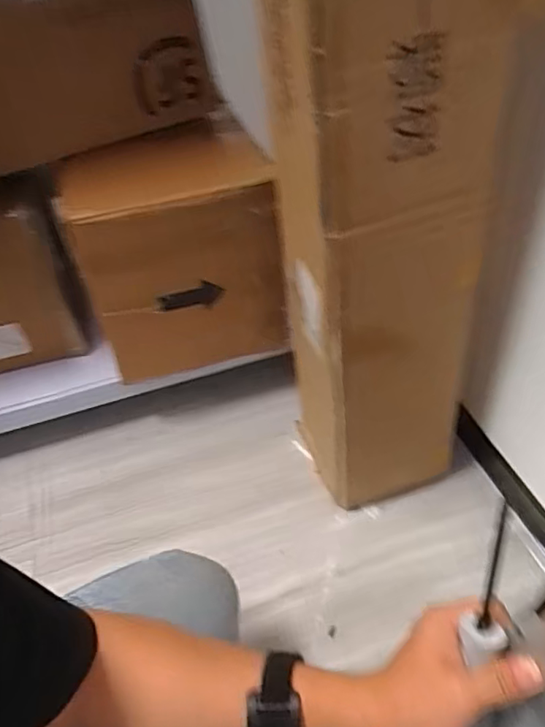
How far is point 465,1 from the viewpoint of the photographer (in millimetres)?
455

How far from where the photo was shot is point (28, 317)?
0.947 metres

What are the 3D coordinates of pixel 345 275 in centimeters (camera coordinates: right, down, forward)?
(8.3, -10.1, 63.7)

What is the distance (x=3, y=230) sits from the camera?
82.5 centimetres

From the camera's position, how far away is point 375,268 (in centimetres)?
62.7

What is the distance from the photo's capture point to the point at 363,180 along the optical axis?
0.571 metres

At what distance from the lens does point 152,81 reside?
2.661 ft

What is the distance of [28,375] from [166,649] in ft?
2.489

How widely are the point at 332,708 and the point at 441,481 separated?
67.0cm

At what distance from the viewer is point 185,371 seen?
1.011m

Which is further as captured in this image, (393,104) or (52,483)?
(52,483)

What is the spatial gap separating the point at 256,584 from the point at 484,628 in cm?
57.7

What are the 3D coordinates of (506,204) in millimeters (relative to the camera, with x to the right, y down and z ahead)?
(254, -172, 604)

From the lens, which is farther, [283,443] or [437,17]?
[283,443]

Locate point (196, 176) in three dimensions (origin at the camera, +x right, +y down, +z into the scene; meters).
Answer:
(-0.132, -0.328, 0.979)

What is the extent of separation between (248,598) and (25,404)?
0.522m

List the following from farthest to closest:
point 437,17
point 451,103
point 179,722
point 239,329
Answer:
point 239,329, point 451,103, point 437,17, point 179,722

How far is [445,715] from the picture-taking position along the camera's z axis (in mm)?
334

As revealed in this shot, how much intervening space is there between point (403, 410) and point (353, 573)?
27.6 centimetres

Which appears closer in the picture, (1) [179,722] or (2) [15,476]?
(1) [179,722]

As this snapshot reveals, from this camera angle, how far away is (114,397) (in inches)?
40.66

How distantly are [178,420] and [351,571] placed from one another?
0.446m

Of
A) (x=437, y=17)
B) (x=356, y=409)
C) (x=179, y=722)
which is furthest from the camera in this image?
(x=356, y=409)
